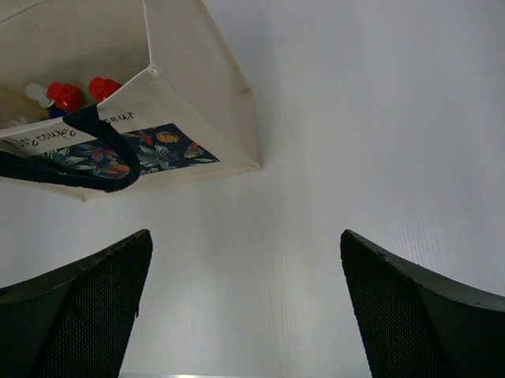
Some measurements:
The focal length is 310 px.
From the viewpoint of this photo, the black handle is two hundred fifty-four millimetres away.
The canvas bag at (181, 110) sits two hundred ninety-two millimetres from the camera.
Lining my fingers up with the canvas bag takes a sideways move of sixty-three millimetres to the left.
Lining my fingers up with the black handle takes a sideways move of one hundred thirty-three millimetres to the left.
